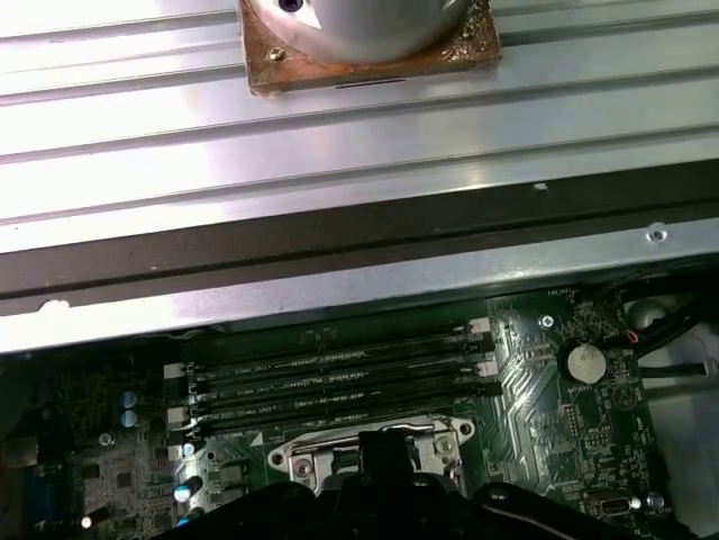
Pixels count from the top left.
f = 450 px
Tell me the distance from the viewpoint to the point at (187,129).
Approximately 26.7 centimeters.
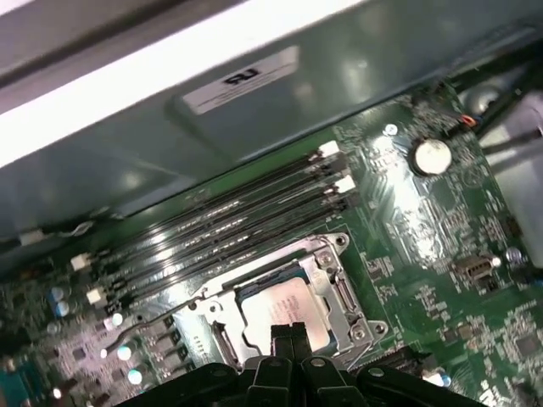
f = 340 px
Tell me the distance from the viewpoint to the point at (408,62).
Approximately 14.0 centimeters.
